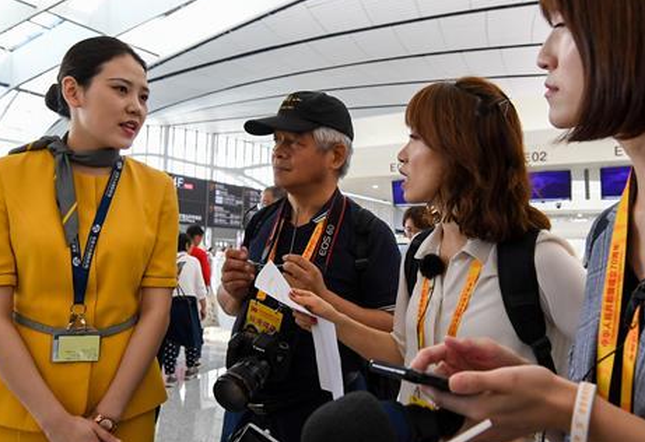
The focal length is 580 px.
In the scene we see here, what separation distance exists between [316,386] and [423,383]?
1162 mm

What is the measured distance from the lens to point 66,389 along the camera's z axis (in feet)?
5.02

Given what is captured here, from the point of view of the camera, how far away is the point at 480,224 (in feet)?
4.85

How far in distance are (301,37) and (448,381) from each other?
1185 centimetres

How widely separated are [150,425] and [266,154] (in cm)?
2627

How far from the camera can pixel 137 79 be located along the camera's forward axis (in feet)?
5.81

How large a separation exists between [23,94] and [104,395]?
14.6 meters

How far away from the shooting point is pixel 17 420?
1.52m

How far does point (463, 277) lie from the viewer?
4.98 ft

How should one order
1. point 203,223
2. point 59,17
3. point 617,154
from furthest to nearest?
point 203,223 > point 59,17 > point 617,154

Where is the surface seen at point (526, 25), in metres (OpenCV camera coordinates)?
(3.72, -3.51, 10.61)

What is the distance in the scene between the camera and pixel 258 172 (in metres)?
28.5

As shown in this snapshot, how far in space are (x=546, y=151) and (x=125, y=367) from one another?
376 inches

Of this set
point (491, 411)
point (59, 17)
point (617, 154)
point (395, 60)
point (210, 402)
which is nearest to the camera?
point (491, 411)

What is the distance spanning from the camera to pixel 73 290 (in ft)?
5.19

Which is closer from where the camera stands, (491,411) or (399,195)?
(491,411)

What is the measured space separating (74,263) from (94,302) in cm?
12

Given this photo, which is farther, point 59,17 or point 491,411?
point 59,17

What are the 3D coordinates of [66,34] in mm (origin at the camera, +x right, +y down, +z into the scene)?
(-4872, -3528, 11581)

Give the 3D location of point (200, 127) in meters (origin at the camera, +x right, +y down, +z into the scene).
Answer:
(-4.59, -3.46, 22.54)

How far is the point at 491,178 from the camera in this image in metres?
1.51

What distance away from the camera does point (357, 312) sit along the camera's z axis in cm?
186

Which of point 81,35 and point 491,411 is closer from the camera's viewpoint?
point 491,411
